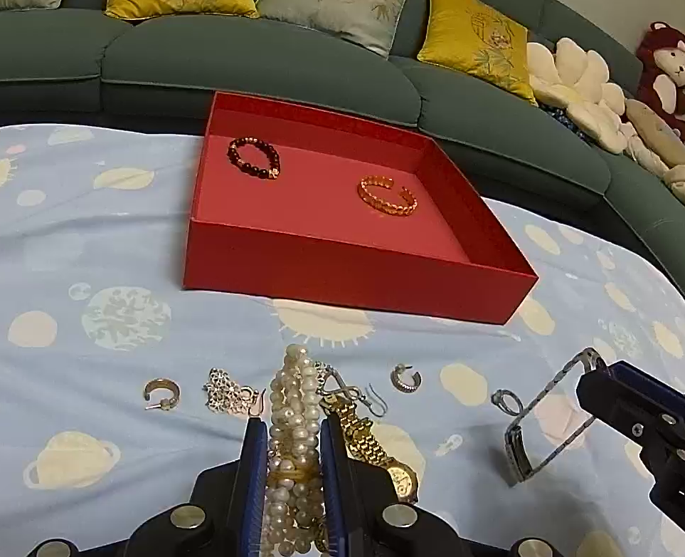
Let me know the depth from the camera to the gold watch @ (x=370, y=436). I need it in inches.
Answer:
roughly 8.4 inches
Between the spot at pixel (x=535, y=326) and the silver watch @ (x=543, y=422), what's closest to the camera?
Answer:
the silver watch @ (x=543, y=422)
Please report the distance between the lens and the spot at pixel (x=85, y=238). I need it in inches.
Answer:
roughly 10.1 inches
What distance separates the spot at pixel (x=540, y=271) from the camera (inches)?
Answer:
roughly 16.6 inches
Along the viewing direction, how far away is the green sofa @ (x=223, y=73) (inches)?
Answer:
roughly 31.9 inches
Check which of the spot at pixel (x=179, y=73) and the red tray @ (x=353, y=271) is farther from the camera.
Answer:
the spot at pixel (x=179, y=73)
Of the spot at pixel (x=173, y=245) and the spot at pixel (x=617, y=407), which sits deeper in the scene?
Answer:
the spot at pixel (x=173, y=245)
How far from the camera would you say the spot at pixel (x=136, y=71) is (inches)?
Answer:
roughly 29.7 inches
